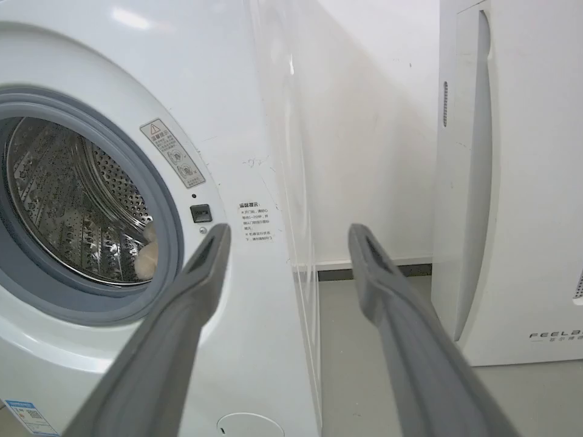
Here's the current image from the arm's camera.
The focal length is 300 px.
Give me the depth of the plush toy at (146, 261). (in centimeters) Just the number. 57.4
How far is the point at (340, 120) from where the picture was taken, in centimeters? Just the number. 76.9
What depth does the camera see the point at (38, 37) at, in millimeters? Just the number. 278
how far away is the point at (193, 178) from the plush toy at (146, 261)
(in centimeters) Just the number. 32.5
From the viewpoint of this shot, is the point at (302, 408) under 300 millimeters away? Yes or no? no
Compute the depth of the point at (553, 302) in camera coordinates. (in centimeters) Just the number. 52.9
